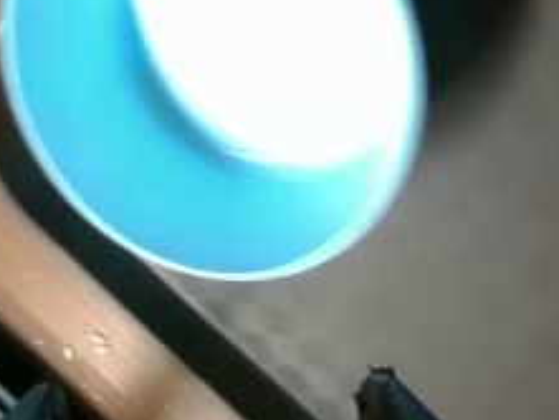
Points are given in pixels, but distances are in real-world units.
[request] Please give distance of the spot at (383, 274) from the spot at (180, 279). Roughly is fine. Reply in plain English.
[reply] About 8 centimetres.
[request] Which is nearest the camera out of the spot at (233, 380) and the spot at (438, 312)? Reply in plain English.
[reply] Going with the spot at (438, 312).
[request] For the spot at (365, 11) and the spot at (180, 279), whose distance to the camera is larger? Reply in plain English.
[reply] Looks like the spot at (180, 279).
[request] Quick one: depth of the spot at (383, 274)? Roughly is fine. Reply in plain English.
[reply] Estimated at 27 centimetres.
